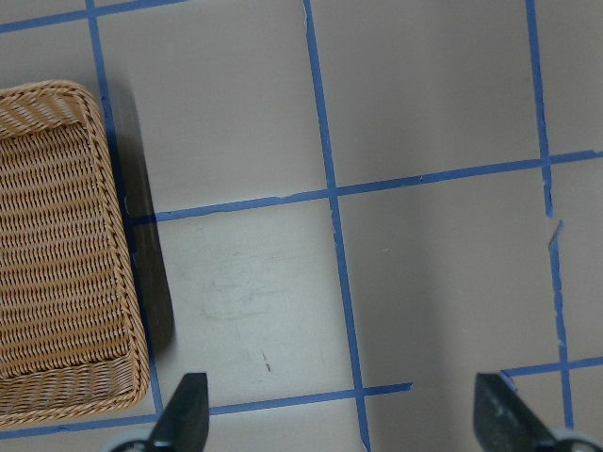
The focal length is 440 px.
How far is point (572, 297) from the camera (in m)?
0.50
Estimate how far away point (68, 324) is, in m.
0.50
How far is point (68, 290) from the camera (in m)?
0.50
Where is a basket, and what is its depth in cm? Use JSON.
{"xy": [73, 360], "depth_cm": 50.6}
